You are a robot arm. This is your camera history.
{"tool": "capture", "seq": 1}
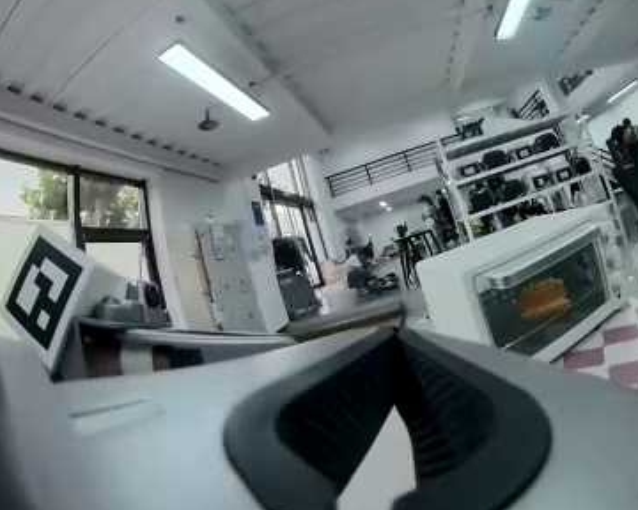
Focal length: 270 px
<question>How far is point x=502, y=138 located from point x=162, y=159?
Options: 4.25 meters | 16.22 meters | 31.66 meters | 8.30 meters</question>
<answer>4.25 meters</answer>
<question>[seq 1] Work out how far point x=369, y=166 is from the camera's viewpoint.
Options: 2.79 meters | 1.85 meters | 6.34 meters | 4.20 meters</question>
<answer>4.20 meters</answer>
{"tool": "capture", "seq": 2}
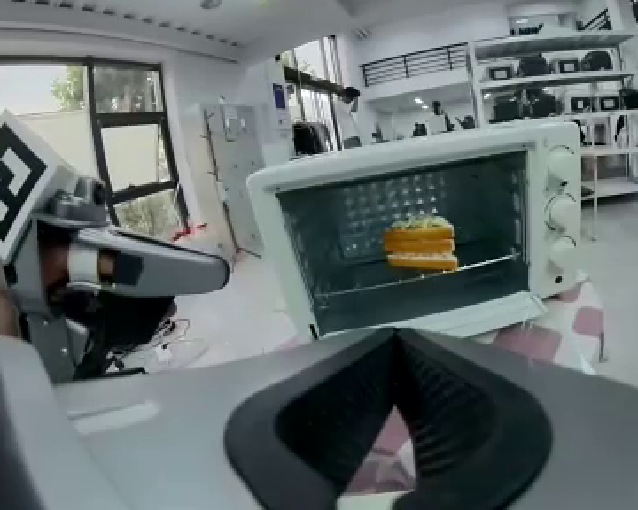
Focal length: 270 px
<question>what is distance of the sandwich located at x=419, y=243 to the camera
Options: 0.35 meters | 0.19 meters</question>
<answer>0.35 meters</answer>
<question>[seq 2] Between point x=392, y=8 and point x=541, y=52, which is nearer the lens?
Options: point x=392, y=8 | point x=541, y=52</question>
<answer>point x=541, y=52</answer>
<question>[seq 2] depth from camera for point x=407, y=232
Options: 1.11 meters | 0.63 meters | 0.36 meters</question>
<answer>0.36 meters</answer>
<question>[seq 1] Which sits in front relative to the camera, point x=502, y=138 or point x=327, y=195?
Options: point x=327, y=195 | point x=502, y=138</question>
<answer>point x=502, y=138</answer>
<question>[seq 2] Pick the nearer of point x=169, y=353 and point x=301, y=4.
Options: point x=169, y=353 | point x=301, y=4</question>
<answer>point x=169, y=353</answer>
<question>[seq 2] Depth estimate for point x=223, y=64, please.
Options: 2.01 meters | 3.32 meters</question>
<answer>3.32 meters</answer>
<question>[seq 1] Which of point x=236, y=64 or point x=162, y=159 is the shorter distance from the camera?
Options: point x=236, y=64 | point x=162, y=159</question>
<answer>point x=236, y=64</answer>
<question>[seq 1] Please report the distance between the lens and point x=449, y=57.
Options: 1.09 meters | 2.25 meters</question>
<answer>2.25 meters</answer>
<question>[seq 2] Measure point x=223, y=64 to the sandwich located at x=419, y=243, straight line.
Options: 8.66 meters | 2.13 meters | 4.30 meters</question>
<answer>4.30 meters</answer>
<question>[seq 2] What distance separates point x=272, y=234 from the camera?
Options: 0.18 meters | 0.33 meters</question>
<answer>0.33 meters</answer>
